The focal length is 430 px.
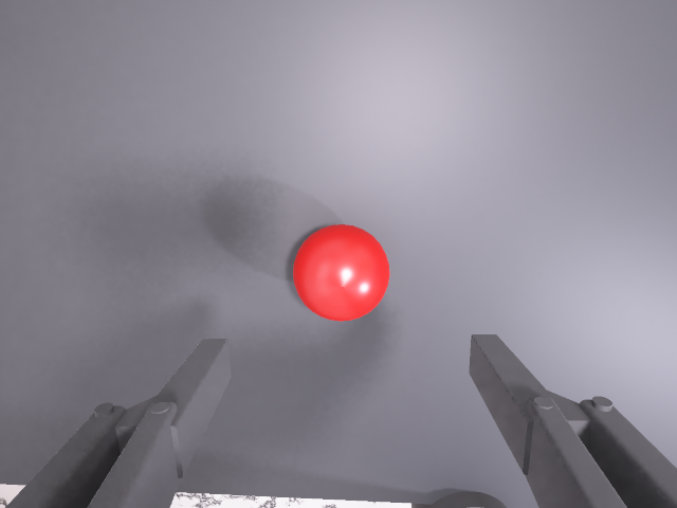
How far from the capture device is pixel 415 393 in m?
0.360

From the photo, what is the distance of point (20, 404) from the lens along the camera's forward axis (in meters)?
0.360

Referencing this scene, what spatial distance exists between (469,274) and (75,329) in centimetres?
31.6

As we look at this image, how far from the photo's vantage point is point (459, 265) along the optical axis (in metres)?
0.330

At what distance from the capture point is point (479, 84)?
295 millimetres

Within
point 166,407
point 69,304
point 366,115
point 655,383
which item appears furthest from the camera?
point 655,383

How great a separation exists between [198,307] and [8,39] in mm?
222

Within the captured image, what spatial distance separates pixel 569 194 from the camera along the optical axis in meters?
0.316

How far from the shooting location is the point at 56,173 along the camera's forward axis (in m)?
0.309

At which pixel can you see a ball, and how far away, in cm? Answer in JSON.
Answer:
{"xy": [341, 272], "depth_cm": 26.2}

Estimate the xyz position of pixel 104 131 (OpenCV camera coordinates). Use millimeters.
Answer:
(-166, -87, 301)

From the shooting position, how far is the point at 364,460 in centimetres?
37.8

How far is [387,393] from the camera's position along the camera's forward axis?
1.180ft

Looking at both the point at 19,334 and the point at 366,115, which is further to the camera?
the point at 19,334

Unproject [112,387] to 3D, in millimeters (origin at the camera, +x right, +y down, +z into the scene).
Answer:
(-189, 112, 356)

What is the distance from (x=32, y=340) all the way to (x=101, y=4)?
259mm

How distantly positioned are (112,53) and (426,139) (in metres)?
0.223

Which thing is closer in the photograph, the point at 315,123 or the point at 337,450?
the point at 315,123
